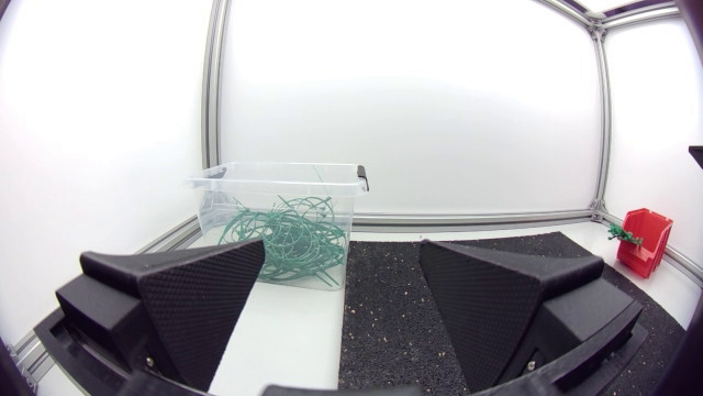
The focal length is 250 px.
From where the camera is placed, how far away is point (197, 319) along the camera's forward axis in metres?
0.061

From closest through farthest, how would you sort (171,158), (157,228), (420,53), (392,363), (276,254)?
1. (392,363)
2. (276,254)
3. (157,228)
4. (171,158)
5. (420,53)

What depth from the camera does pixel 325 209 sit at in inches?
12.69

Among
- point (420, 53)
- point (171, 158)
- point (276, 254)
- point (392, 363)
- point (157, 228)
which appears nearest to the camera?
point (392, 363)

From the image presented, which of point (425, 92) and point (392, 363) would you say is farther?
point (425, 92)

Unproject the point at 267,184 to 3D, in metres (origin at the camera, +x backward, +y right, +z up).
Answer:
(-0.312, -0.095, -0.006)

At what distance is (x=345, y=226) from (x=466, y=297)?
0.853 ft

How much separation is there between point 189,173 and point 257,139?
19.8 cm

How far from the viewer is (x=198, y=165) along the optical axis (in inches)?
22.37

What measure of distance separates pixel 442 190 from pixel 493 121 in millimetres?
244

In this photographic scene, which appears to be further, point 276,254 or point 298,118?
point 298,118

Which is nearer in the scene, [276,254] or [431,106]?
[276,254]

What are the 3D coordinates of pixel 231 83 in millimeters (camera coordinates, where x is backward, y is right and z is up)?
(-587, -295, 258)

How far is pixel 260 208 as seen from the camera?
329 mm

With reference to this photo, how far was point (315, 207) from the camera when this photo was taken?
1.054 ft

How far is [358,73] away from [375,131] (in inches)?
5.94

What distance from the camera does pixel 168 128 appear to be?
1.429 feet

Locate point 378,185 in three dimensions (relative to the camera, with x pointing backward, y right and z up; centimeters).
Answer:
(-62.7, 9.4, -1.5)

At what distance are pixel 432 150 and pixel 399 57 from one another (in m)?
0.248

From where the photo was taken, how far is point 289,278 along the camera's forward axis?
1.195ft

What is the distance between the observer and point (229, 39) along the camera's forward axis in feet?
1.841

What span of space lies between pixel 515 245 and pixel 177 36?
2.945 feet

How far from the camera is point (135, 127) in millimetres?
334
